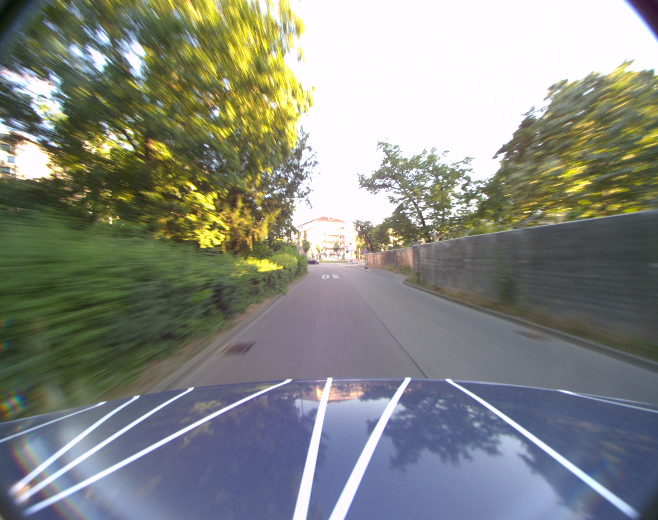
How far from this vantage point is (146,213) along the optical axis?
7.26 metres

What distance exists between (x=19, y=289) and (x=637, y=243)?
304 inches

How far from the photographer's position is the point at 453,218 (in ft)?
57.7

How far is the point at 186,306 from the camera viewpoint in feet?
13.5

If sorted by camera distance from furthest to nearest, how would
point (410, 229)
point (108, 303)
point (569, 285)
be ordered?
point (410, 229) > point (569, 285) > point (108, 303)

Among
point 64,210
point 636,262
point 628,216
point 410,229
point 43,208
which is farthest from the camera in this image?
point 410,229

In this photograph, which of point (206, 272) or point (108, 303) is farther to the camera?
point (206, 272)

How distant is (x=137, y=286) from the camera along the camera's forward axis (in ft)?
9.90

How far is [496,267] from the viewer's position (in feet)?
20.8

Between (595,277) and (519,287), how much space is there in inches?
64.5

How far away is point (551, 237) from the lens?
5.04 metres

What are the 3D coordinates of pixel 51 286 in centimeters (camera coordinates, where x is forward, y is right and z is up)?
(218, -263, -22)

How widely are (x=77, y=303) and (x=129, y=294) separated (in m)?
0.59

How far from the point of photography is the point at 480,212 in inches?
637

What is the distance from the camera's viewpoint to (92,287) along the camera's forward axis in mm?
2493

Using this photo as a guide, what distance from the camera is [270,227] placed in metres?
10.6

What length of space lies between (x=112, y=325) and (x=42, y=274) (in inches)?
32.8

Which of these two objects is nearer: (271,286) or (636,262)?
(636,262)

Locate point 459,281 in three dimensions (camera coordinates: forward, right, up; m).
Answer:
(8.64, 4.84, -0.72)

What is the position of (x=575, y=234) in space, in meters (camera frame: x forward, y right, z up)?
(4.53, 4.82, 0.54)

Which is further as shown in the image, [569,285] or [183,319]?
[569,285]

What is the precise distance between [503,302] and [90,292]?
8207 mm

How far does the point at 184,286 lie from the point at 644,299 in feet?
24.1
